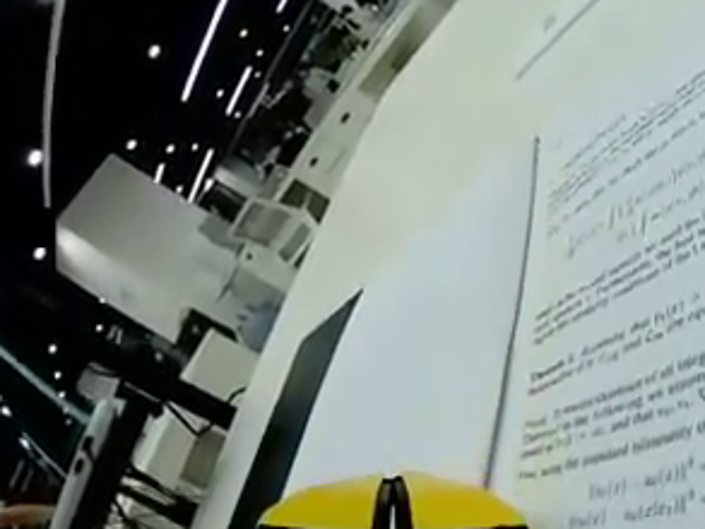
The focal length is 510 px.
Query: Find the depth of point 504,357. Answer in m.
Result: Somewhere near 0.17 metres.
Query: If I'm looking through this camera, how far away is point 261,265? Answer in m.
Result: 3.58 metres, roughly.
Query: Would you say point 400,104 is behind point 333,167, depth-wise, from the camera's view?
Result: no
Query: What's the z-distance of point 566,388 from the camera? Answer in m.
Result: The camera is 0.13 metres from point 566,388.
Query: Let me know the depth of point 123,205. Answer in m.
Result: Looks like 4.42 metres.
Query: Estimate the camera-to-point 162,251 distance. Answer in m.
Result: Its depth is about 4.29 metres.
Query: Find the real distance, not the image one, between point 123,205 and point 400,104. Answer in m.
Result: roughly 4.28 metres
